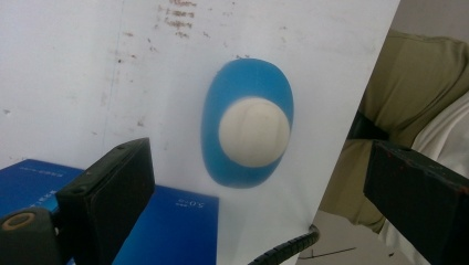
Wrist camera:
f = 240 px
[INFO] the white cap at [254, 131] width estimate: 3 cm.
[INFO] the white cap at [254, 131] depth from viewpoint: 10 cm.
